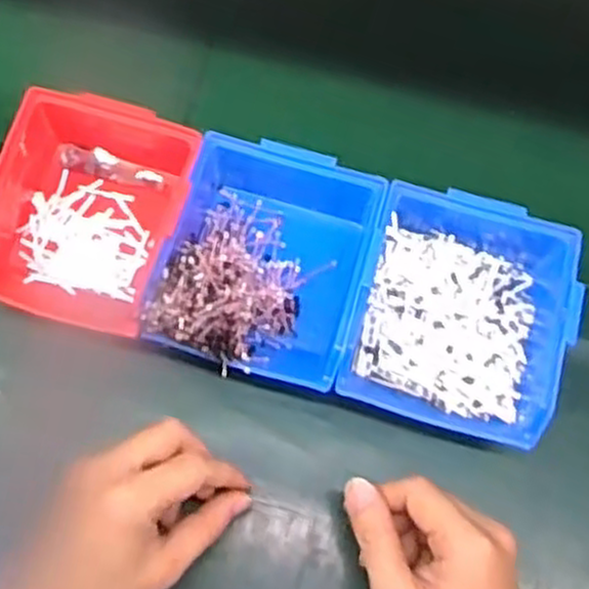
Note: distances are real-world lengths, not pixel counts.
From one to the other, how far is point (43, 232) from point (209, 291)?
143 mm

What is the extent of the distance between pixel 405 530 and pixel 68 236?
0.937ft

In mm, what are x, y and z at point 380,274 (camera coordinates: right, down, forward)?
(55, -13, 515)

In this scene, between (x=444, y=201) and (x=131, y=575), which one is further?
(x=444, y=201)

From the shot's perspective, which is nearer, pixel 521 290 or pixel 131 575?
pixel 131 575

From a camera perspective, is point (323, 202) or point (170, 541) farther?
point (323, 202)

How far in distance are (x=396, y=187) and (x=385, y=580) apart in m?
0.23

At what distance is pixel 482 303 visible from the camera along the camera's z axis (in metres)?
0.51

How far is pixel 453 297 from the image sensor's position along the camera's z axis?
51.3cm

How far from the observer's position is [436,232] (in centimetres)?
53.0

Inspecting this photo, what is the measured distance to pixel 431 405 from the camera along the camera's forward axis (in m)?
0.49

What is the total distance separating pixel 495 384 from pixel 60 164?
12.88 inches

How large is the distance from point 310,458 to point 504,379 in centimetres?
13.0

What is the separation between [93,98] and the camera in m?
0.51

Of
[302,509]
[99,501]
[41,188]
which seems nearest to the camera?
[99,501]

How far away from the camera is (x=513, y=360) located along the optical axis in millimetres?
507

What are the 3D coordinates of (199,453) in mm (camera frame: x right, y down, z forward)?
(-54, 89, 451)

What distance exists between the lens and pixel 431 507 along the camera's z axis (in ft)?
1.41

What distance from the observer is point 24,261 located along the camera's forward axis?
1.733 feet

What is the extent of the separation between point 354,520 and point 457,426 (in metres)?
0.09

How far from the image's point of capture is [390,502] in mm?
445

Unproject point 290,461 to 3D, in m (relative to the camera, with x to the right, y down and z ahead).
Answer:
(-0.003, 0.106, 0.513)

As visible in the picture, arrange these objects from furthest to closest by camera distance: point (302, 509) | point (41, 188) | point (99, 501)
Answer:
1. point (41, 188)
2. point (302, 509)
3. point (99, 501)
